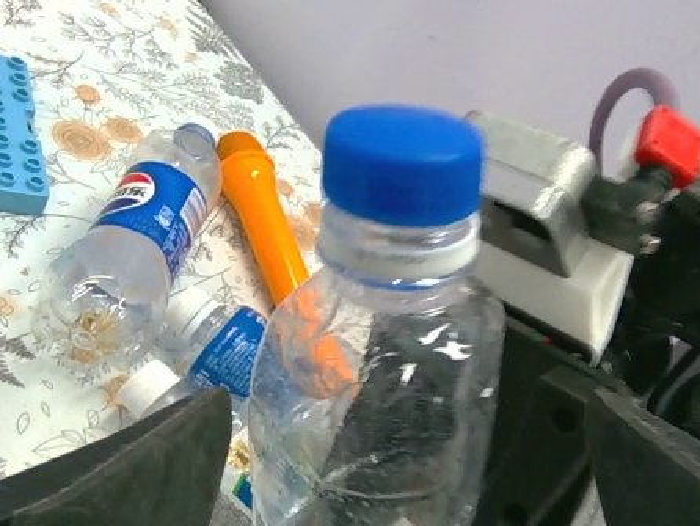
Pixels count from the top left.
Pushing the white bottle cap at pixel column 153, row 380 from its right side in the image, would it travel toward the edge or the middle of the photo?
the edge
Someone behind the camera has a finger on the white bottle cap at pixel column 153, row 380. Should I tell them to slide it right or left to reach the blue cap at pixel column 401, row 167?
right
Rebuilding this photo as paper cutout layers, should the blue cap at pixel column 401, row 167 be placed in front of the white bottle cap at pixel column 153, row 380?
yes
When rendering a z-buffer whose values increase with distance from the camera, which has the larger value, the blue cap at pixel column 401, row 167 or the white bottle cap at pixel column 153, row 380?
the white bottle cap
